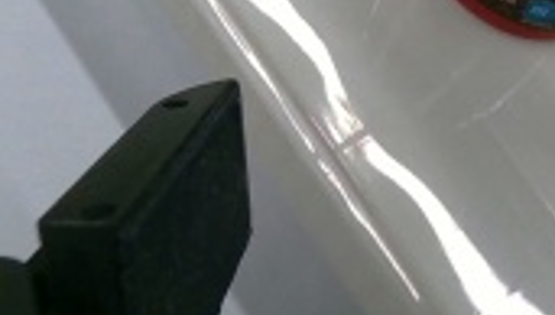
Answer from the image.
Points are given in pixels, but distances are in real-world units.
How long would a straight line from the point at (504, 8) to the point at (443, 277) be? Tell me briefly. It comes to 7.1 centimetres.
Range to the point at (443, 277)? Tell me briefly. Around 16.8 centimetres.
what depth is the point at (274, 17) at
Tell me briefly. It's 18.1 centimetres away.
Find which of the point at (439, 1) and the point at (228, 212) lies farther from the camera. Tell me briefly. The point at (439, 1).
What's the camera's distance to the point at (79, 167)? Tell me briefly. Around 16.8 centimetres.
